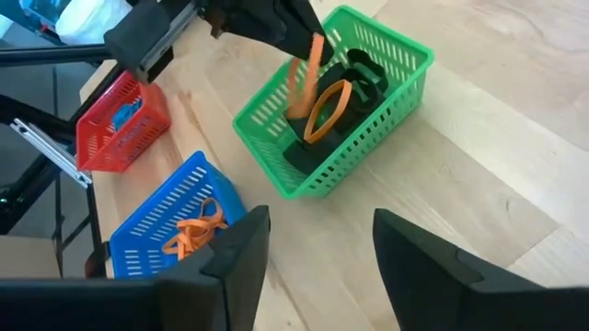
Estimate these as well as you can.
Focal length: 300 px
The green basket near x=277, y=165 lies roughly 16.0 cm from the fingertips.
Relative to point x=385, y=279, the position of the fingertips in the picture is higher.
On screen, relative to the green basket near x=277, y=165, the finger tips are lower.
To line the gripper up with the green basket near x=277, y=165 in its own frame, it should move 2.7 cm to the left and 3.6 cm down.
